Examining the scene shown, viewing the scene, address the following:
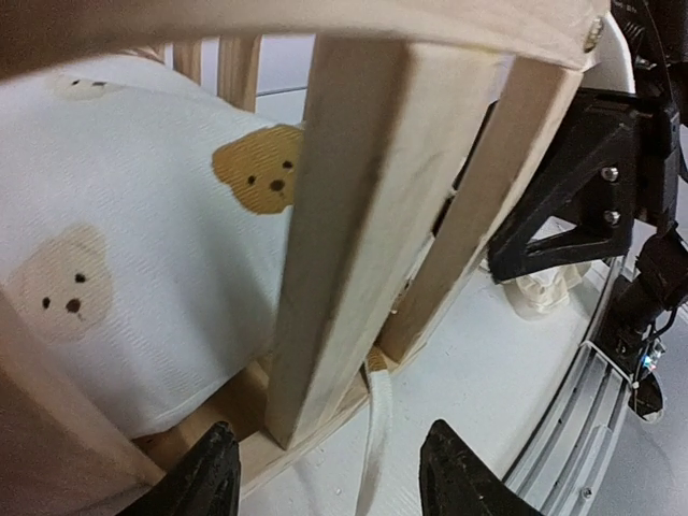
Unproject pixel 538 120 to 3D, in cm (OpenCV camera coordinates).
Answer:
(5.8, -3.7, 8.9)

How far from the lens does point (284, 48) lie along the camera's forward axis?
0.705m

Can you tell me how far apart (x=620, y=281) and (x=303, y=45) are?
77.7cm

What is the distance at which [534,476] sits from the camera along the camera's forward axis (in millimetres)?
241

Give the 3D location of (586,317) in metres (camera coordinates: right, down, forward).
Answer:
(0.336, 0.087, 0.407)

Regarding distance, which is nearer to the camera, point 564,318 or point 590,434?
point 590,434

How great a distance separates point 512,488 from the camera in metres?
0.233

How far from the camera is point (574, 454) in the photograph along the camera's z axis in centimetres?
25.7

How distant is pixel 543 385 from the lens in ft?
1.059

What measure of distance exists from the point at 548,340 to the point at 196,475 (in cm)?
41.6

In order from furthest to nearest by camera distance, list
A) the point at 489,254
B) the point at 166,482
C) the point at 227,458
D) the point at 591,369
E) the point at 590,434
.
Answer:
the point at 591,369, the point at 590,434, the point at 489,254, the point at 227,458, the point at 166,482

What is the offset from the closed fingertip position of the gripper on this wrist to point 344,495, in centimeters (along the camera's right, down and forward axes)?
(0.8, 12.3, 13.3)

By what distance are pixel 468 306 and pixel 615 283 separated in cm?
29.9

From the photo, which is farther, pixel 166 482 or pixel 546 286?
pixel 546 286

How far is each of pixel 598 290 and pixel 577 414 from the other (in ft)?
0.812

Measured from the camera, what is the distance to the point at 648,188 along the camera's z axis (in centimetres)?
12.4

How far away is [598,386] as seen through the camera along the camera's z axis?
316mm

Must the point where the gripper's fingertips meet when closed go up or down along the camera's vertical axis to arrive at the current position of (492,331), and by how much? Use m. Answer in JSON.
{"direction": "down", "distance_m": 0.033}

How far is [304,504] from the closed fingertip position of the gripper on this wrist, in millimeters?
177

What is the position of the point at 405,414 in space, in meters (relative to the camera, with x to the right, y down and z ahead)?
(0.059, 0.135, 0.283)

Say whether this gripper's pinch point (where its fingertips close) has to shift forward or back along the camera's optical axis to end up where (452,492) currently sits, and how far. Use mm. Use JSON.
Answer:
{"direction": "back", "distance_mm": 23}

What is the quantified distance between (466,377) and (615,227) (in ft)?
0.759

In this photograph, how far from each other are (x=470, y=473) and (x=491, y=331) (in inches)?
13.09

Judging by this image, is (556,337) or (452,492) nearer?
(452,492)

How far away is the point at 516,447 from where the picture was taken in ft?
0.886

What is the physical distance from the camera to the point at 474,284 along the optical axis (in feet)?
1.356

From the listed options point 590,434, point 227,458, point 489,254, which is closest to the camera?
point 227,458
